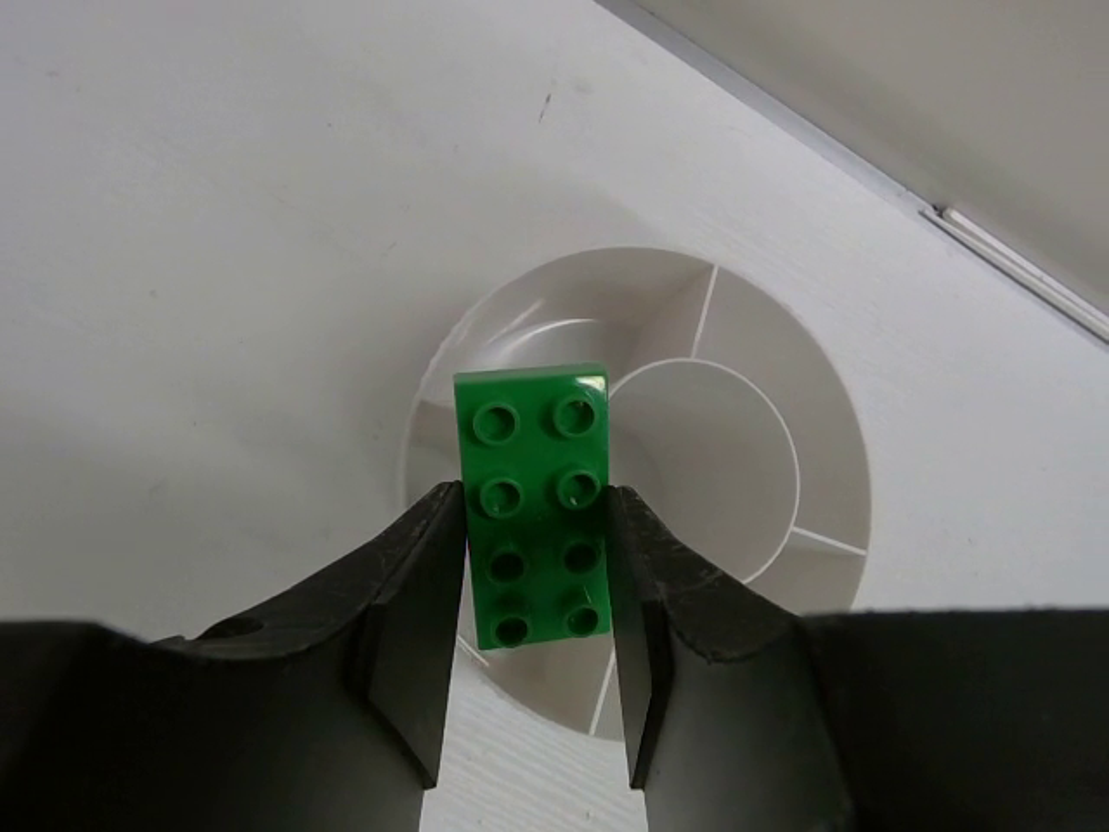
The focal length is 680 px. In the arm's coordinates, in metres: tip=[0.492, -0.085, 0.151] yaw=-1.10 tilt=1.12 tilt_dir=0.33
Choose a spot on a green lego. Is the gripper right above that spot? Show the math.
Green lego: at (532, 425)
Going straight down, the gripper lands at: (533, 499)
Gap right in the image ≈ -0.002 m
Gap up in the image ≈ 0.013 m
Image right, in the arm's axes = (cos(yaw), sin(yaw)) = (cos(-1.10), sin(-1.10)) = (0.454, -0.891)
Image up, in the arm's axes = (-sin(yaw), cos(yaw)) = (0.891, 0.454)
Move = gap right * image right + gap up * image up = -0.002 * (0.454, -0.891) + 0.013 * (0.891, 0.454) = (0.011, 0.008) m
New position = tip + move = (0.492, -0.085) + (0.011, 0.008) = (0.503, -0.077) m
Distance to move = sqrt(0.011^2 + 0.008^2) = 0.014 m
Lined up (within 0.02 m)? 0.014 < 0.02, so yes
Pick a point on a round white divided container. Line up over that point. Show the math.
Round white divided container: at (737, 437)
Going straight down, the gripper lands at: (533, 499)
Gap right in the image ≈ 0.068 m
Gap up in the image ≈ 0.021 m
Image right, in the arm's axes = (cos(yaw), sin(yaw)) = (cos(-1.10), sin(-1.10)) = (0.454, -0.891)
Image up, in the arm's axes = (-sin(yaw), cos(yaw)) = (0.891, 0.454)
Move = gap right * image right + gap up * image up = 0.068 * (0.454, -0.891) + 0.021 * (0.891, 0.454) = (0.050, -0.051) m
New position = tip + move = (0.492, -0.085) + (0.050, -0.051) = (0.542, -0.136) m
Distance to move = sqrt(0.050^2 + (-0.051)^2) = 0.071 m
Already lined up (within 0.02 m)? 0.071 >= 0.02, so no
